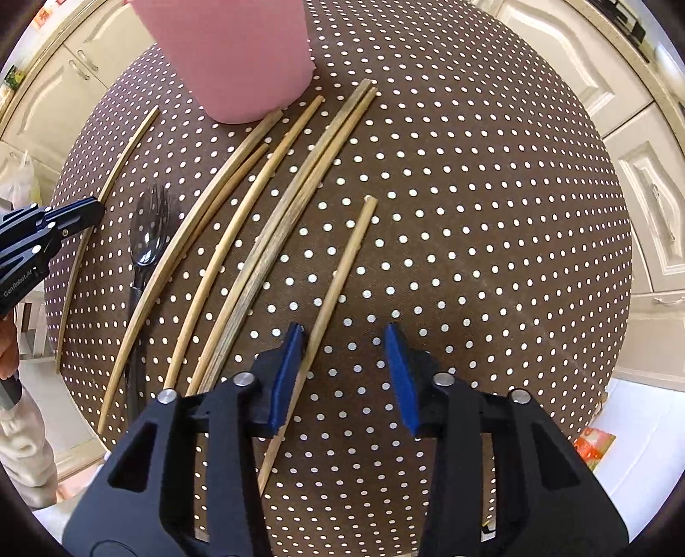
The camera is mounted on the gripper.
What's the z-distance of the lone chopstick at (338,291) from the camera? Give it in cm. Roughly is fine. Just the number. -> 12
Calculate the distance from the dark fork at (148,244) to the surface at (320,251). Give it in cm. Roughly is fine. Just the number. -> 10
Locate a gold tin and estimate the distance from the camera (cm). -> not in view
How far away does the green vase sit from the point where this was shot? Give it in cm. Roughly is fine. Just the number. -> not in the image
